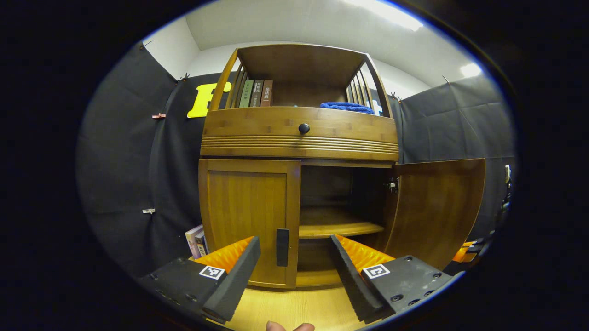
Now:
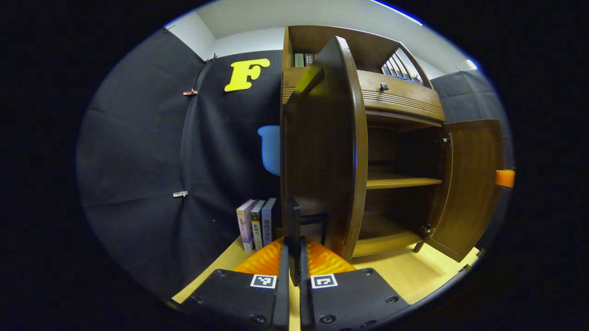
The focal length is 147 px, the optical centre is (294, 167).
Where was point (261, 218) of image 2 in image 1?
[204, 243]
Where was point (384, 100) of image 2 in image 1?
[305, 146]
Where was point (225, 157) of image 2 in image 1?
[185, 182]
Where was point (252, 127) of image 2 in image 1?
hidden
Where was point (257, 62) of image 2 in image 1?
[220, 86]
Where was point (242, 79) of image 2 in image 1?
[203, 105]
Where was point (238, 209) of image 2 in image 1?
[186, 233]
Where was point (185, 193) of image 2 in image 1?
[152, 210]
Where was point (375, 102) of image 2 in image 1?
[290, 150]
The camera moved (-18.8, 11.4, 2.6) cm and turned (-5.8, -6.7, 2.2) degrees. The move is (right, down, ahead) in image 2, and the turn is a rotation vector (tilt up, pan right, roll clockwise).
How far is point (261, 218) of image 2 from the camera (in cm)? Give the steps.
Same point in image 1: (204, 243)
Lens distortion: too large to triangulate
Depth ≈ 51.6 cm
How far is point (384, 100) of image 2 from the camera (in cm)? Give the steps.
Same point in image 1: (305, 146)
Lens distortion: too large to triangulate
Depth ≈ 30.9 cm
